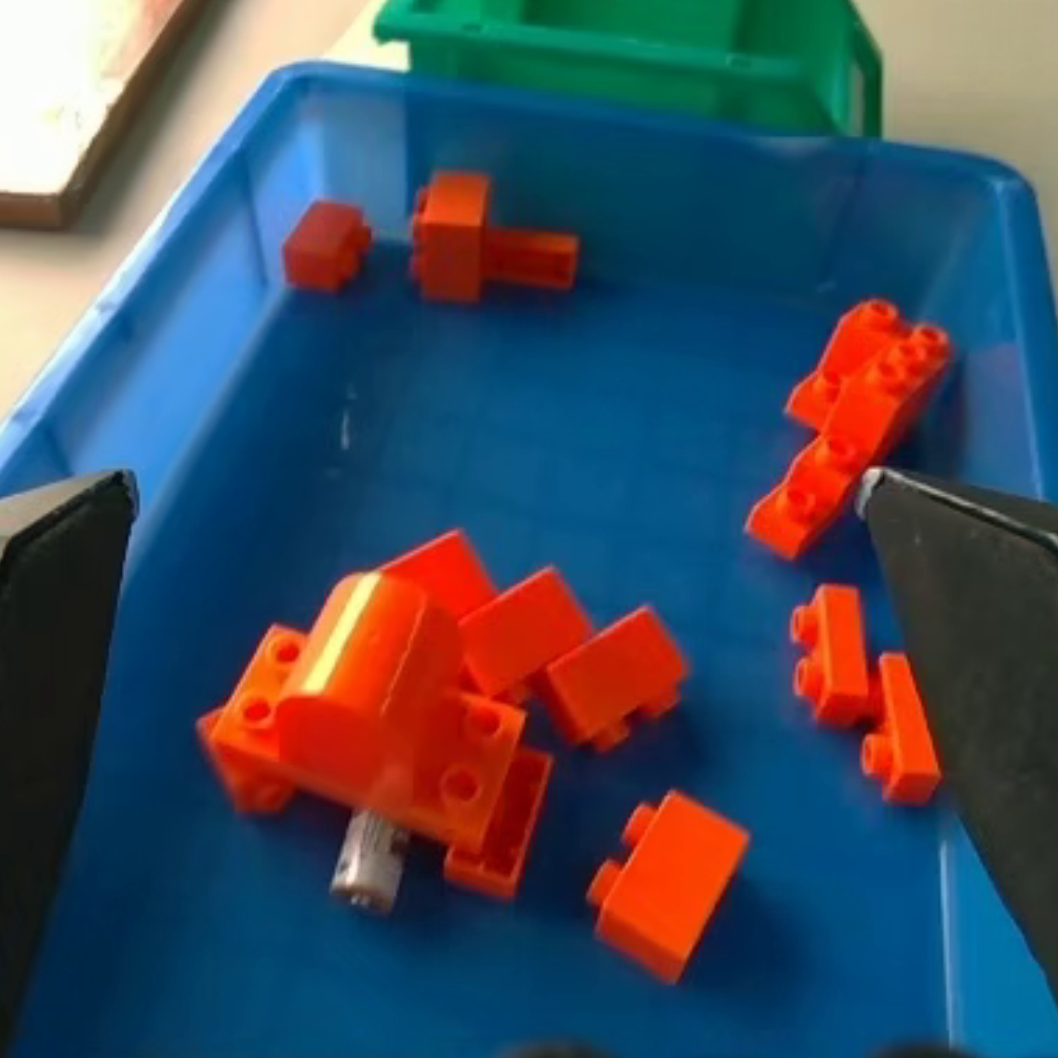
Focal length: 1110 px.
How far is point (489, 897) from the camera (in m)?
0.228
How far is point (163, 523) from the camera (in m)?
0.297
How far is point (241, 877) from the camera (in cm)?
23.2
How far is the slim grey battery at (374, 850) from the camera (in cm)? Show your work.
True size ≈ 1.8 cm
Edges: (358, 907), (384, 818)
Size in pixels = √((384 − 358)² + (907 − 818)²) = 93 px
Depth = focal length × true size / size in pixels = 1110 × 1.8 / 93 = 21.5 cm
